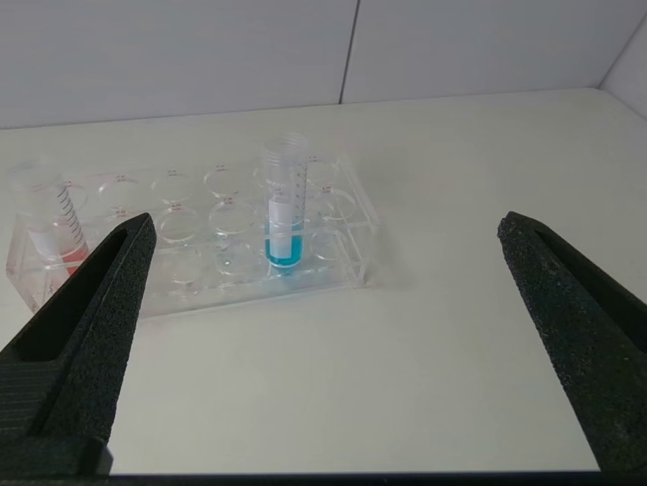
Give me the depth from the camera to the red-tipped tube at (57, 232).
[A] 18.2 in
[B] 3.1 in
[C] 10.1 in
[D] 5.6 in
[C] 10.1 in

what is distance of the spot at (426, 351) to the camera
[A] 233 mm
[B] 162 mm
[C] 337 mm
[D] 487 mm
[C] 337 mm

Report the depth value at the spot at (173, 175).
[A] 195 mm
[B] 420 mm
[B] 420 mm

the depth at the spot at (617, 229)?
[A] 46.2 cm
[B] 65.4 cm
[A] 46.2 cm

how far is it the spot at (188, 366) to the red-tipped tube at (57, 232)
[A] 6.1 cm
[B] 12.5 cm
[B] 12.5 cm

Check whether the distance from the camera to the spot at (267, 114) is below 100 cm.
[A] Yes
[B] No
[A] Yes

